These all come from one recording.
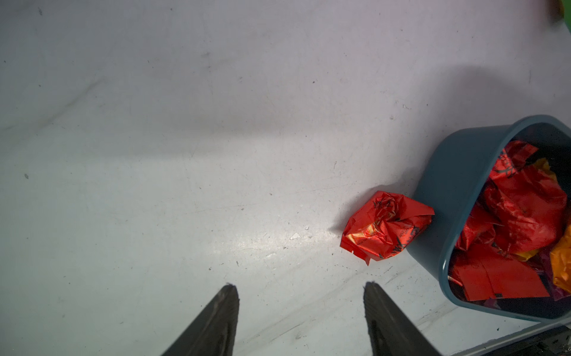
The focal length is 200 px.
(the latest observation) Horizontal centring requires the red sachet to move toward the left.
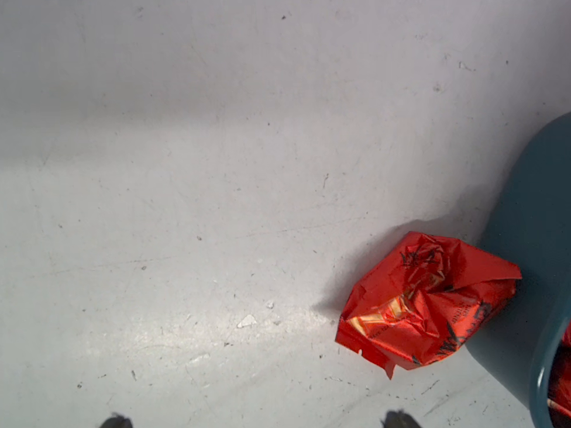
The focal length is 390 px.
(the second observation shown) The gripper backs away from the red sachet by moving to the left.
